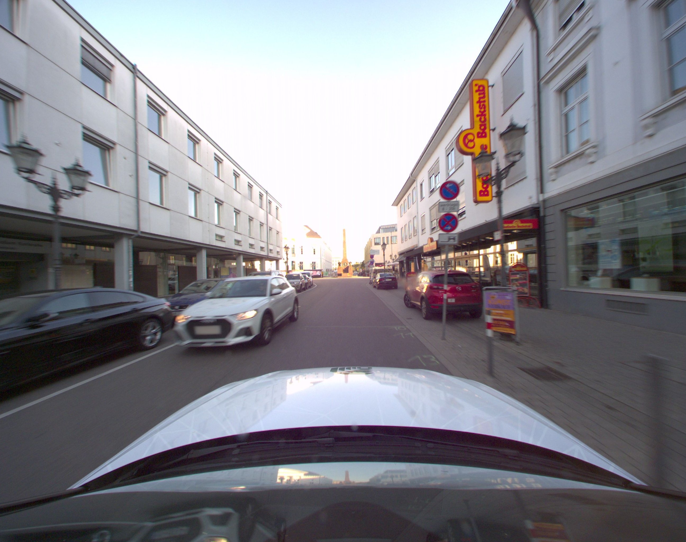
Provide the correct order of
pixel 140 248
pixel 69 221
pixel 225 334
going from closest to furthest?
pixel 225 334 → pixel 69 221 → pixel 140 248

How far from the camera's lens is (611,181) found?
6.72 m

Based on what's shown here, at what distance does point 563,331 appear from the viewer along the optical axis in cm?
603

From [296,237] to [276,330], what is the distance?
73.4 m

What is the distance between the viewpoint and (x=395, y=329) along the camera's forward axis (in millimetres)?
6707

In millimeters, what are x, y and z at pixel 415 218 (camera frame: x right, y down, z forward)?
(7355, -5429, 27731)

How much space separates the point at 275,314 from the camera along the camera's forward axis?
5992mm

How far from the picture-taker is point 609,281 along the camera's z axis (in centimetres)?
822

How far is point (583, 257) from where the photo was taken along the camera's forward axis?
28.3 ft

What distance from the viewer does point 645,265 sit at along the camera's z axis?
646cm

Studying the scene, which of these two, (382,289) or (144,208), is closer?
(144,208)

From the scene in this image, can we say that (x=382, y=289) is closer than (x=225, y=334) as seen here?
No

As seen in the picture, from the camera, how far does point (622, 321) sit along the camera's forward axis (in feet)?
21.4

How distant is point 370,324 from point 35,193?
11.7 meters

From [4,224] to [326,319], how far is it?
11.8m

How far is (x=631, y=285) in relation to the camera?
6.47m

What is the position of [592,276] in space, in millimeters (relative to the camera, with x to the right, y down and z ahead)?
(7243, 191, 7605)

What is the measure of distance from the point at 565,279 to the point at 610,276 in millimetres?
1754

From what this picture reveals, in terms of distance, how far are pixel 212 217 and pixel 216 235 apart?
58.2 inches

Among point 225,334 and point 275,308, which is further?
point 275,308

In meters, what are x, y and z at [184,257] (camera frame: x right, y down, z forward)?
(-16.80, -1.19, 26.33)

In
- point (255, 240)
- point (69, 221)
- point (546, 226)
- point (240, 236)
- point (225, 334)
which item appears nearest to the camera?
point (225, 334)

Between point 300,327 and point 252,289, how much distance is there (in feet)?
6.00
